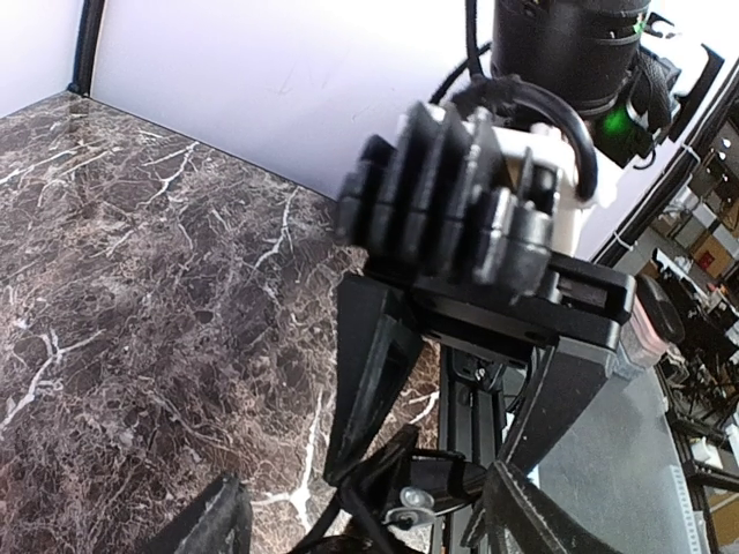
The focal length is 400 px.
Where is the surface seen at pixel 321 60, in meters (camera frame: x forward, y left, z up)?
(0.522, 0.057, 0.320)

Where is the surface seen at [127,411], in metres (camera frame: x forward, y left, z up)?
(0.246, 0.170, -0.097)

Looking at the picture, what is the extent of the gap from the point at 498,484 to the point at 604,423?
0.509 m

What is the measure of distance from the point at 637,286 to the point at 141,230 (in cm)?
74.7

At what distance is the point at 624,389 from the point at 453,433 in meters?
0.391

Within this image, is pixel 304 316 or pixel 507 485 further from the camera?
pixel 304 316

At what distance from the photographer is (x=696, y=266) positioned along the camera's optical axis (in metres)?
3.110

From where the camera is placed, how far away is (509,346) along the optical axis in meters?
0.153

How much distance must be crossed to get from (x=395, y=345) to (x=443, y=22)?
19.62 inches

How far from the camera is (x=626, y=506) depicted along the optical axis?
0.357 meters

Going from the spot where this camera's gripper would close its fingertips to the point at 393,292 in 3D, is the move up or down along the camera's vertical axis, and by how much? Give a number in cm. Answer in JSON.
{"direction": "up", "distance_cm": 4.9}

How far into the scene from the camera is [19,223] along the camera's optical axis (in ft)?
0.991

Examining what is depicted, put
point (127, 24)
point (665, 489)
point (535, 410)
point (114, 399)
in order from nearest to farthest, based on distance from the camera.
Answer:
point (535, 410)
point (114, 399)
point (665, 489)
point (127, 24)

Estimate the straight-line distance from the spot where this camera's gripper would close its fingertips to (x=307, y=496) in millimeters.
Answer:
204

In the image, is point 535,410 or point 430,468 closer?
point 535,410

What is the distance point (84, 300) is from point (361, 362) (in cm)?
28.8

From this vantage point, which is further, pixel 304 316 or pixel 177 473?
pixel 304 316

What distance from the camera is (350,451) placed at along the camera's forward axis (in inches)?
5.25

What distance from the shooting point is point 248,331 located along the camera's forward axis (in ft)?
1.144

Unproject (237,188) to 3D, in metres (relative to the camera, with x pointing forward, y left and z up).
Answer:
(0.497, 0.162, 0.118)

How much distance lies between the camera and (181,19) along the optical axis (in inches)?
19.70

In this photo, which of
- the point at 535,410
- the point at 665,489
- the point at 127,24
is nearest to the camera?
the point at 535,410

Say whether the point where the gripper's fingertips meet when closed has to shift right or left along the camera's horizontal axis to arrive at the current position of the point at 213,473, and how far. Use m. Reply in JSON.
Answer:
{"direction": "left", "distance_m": 0.106}

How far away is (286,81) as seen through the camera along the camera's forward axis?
54.8 centimetres

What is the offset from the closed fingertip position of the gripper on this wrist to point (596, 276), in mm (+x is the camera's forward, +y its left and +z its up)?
(20, -74, 55)

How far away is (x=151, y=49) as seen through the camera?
53.5cm

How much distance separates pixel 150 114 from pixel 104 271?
17.16 inches
